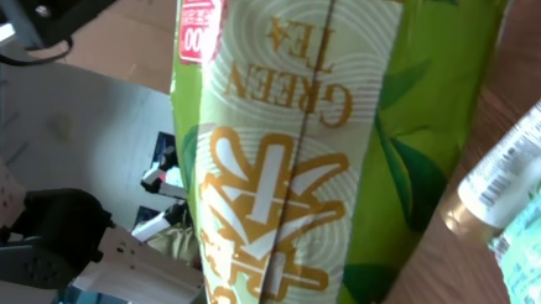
Depth comparison of the spot at [489, 88] and the spot at [206, 21]: the farther is the spot at [489, 88].
The spot at [251, 95] appears at a camera distance of 2.7 in.
Looking through the camera, the spot at [498, 255] is about 12.4 in away.
The actual distance between the spot at [206, 21] and the spot at [123, 95] is close to 153.4 in.
The range from the camera to the spot at [123, 95] is 145.5 in.
As far as I can tell, the spot at [388, 3] is 2.5 in from the camera.
The depth of the spot at [399, 221] is 2.9 in.
